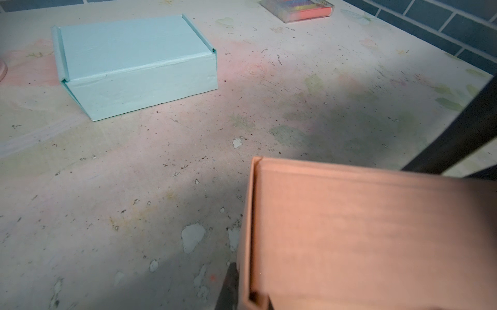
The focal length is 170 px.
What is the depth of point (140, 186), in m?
0.159
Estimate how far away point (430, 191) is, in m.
0.069
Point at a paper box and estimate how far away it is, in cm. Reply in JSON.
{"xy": [132, 65], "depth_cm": 17.7}
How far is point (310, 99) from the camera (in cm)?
24.9
